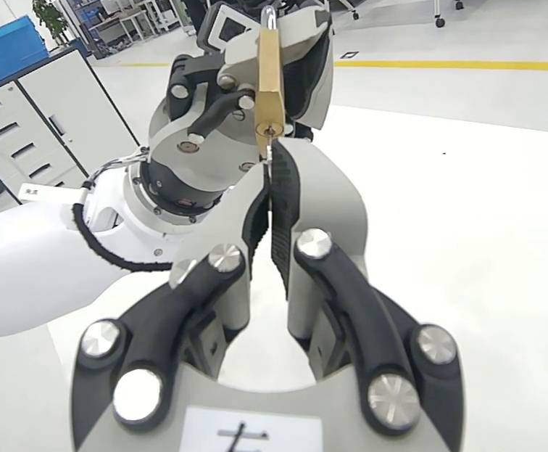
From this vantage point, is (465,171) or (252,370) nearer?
(252,370)

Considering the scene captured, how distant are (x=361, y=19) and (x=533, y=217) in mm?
3334

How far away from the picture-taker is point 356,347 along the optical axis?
0.238ft

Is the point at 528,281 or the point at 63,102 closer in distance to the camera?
the point at 528,281

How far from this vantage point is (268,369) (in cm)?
35.6

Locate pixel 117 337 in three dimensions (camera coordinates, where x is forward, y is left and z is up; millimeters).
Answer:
(73, 31, -23)

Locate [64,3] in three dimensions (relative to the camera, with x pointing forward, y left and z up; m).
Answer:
(4.125, 2.882, 3.033)

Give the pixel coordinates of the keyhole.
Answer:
(264, 131)

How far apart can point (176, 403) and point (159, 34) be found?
20.512 feet

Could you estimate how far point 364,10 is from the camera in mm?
3188

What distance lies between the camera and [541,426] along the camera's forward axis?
10.22 inches

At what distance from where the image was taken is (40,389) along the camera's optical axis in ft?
4.773

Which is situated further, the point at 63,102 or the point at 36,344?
the point at 63,102

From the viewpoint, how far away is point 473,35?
6.961ft

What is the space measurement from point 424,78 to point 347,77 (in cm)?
52.8

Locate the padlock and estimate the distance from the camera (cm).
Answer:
[269,87], 12.2 cm

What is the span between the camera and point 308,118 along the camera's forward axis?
158 millimetres

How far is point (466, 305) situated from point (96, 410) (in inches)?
13.24

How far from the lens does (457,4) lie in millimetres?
2470
